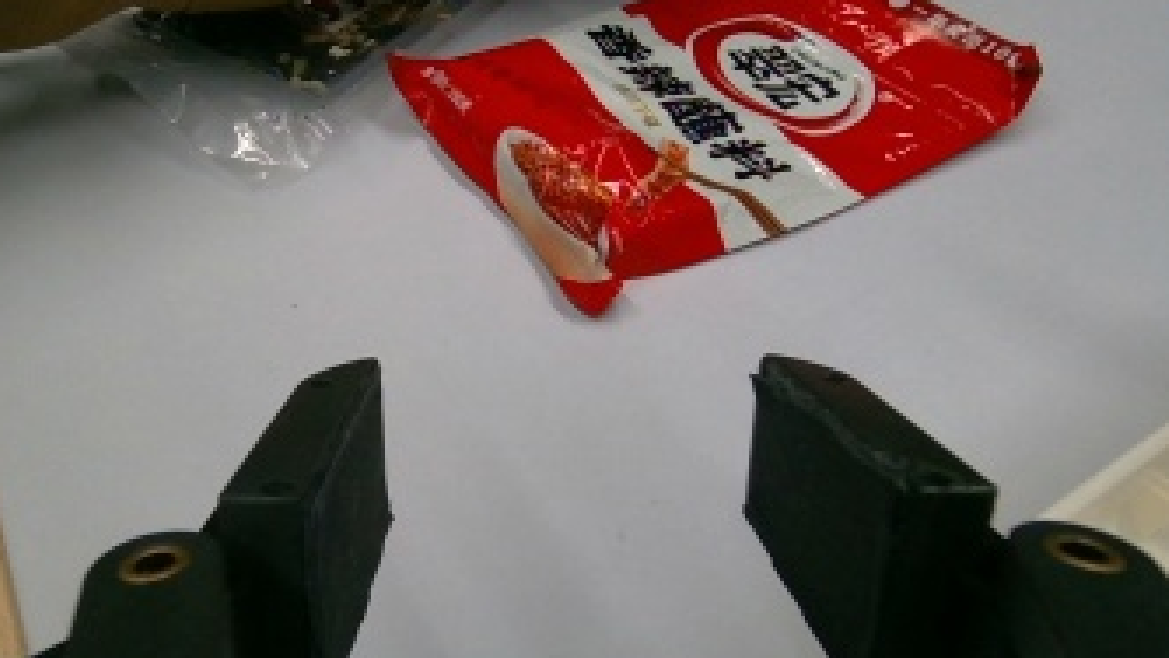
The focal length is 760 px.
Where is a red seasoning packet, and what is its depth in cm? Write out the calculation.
Position in the image: (684, 124)
Edge pixels: (484, 189), (1009, 40)
Apparent span = √((1009 − 484)² + (189 − 40)²) = 546 px
Physical span ≈ 21.6 cm
Depth = focal length × physical span / apparent span = 760 × 21.6 / 546 = 30.1 cm
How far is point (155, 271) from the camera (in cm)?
27.0
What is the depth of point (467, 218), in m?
0.277
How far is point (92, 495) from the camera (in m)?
0.216
